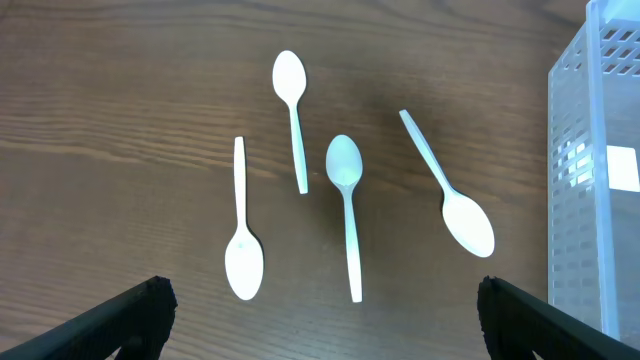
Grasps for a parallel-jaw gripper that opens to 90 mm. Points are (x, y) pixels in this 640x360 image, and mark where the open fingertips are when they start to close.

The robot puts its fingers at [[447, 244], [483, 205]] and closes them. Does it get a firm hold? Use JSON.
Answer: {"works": true}

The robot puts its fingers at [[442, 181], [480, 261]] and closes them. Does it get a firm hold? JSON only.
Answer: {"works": false, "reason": "slips"}

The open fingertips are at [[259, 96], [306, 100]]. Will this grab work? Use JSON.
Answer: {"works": false, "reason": "slips"}

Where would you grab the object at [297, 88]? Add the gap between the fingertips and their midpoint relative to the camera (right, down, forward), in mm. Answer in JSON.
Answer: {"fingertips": [[265, 80], [315, 77]], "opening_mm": 58, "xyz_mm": [-36, -118, 377]}

